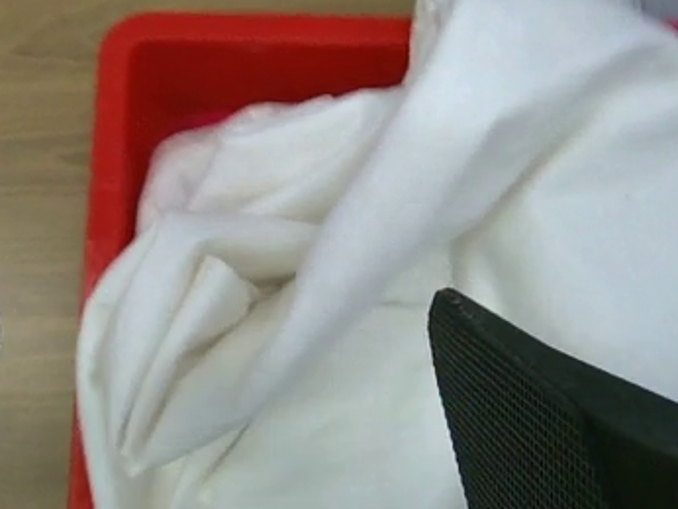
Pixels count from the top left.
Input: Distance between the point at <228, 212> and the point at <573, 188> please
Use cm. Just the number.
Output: 10.7
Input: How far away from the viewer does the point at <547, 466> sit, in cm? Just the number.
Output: 10.0
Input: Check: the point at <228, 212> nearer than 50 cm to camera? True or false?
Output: True
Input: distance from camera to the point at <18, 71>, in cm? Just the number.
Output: 36.7
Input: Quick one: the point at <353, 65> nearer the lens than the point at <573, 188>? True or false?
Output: False
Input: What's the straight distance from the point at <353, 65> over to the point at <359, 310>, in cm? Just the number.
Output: 13.5
